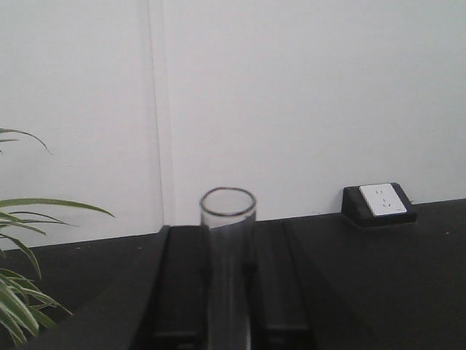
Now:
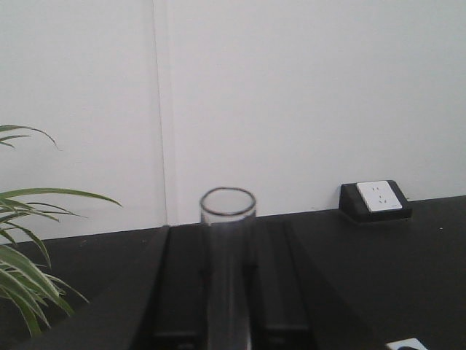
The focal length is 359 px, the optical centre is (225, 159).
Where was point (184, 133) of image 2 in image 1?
[181, 136]
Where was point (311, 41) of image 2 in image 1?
[312, 39]
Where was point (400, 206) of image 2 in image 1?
[405, 210]
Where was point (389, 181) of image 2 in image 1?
[393, 184]
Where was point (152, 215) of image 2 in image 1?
[148, 220]
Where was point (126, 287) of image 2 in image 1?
on the gripper
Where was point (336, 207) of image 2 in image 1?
[339, 211]
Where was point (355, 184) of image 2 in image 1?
[358, 187]
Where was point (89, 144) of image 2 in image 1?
[81, 147]
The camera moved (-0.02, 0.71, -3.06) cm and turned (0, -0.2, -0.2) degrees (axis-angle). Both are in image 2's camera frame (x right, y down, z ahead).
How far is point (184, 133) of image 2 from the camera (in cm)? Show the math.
Match in image 1: (181, 136)
Lens distortion: small
Corrected for the turn = (181, 136) rotated by (0, 0.2, 0.2) degrees = (182, 136)
Shift in y = 136 - 133 = 3 px, too small to triangulate
Depth ~ 80.1 cm
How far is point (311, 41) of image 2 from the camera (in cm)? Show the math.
Match in image 1: (312, 39)
Lens distortion: small
Corrected for the turn = (312, 39) rotated by (0, 0.2, 0.2) degrees = (314, 39)
Shift in x = 314 - 311 = 3 px, too small to triangulate
Depth ~ 80.6 cm
